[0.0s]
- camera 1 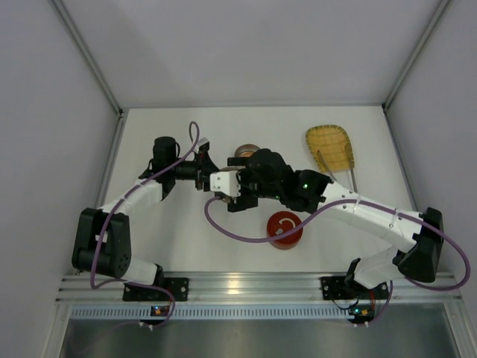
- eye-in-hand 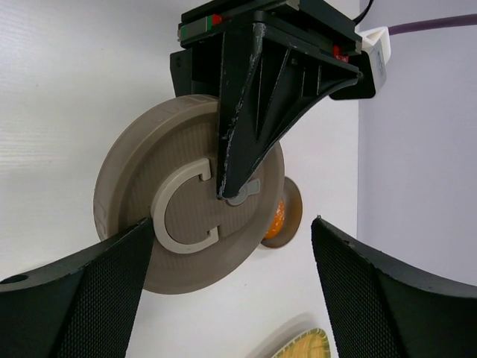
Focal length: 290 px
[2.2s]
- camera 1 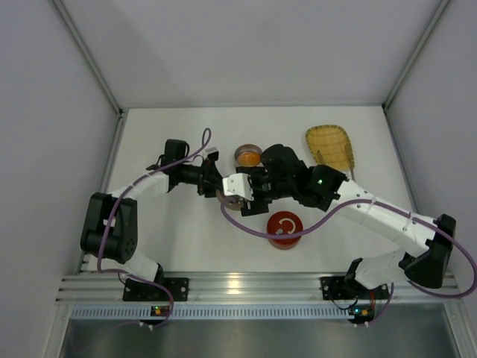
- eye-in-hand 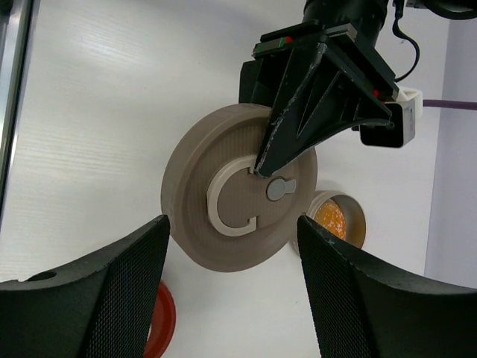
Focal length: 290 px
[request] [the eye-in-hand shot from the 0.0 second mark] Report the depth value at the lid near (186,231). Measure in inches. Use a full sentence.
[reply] Seen from the camera, the lid near (186,231) lies at a depth of 6.0 inches.
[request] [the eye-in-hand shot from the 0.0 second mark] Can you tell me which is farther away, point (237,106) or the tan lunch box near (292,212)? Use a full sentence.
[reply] When point (237,106) and the tan lunch box near (292,212) are compared by camera distance, the farther is the tan lunch box near (292,212).
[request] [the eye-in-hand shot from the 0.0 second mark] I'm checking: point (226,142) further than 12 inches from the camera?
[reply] No
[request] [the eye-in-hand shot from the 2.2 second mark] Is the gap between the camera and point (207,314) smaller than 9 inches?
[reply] No
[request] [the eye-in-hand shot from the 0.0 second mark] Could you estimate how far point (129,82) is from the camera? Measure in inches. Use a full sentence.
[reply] Judging by eye, point (129,82) is 13.7 inches from the camera.
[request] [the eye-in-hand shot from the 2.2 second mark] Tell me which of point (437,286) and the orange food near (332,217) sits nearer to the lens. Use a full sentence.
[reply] Checking point (437,286) against the orange food near (332,217), the one with less depth is point (437,286).
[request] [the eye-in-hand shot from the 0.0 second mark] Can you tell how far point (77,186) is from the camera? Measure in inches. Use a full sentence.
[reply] The range from the camera to point (77,186) is 12.5 inches.
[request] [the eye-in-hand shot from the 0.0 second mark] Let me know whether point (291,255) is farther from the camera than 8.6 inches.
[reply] Yes
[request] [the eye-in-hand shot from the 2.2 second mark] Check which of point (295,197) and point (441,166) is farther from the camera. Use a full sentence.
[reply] Comparing how far point (295,197) and point (441,166) are from the camera, the farther is point (441,166).
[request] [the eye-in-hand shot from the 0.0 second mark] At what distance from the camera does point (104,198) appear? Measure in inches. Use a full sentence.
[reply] The camera is separated from point (104,198) by 4.8 inches.
